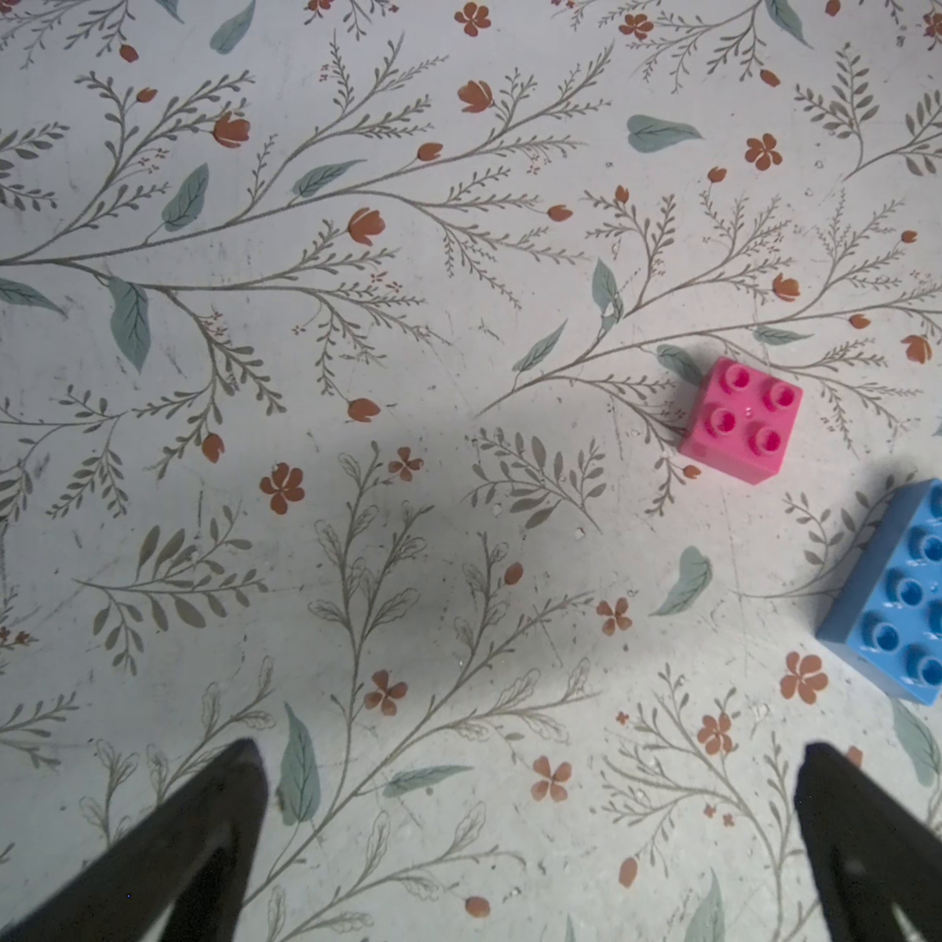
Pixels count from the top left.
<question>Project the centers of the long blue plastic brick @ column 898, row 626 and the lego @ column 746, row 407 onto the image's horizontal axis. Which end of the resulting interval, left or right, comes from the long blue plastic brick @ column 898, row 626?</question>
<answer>right</answer>
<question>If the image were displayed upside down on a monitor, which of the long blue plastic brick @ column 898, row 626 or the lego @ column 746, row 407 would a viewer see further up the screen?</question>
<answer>the long blue plastic brick</answer>
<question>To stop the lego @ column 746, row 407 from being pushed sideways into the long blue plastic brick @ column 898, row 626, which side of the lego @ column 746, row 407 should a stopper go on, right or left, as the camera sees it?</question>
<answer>right</answer>
